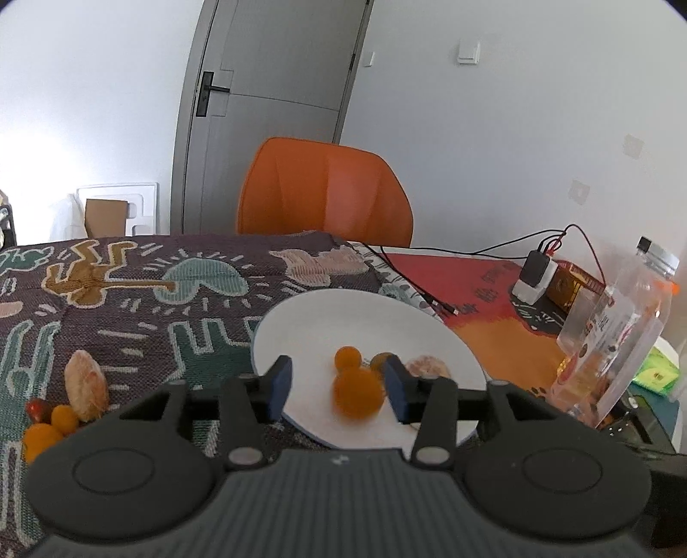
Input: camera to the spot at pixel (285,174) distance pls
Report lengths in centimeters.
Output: Close to 72.5 cm.
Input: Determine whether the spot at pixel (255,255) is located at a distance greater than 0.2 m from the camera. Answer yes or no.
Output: yes
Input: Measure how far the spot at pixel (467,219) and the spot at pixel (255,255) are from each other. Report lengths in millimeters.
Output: Approximately 779 mm.
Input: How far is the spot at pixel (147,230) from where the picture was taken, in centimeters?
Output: 141.8 cm, roughly.
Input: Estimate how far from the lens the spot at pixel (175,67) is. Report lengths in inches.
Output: Estimated at 43.3 in.
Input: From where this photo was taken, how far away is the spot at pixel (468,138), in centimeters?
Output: That's 92.3 cm.
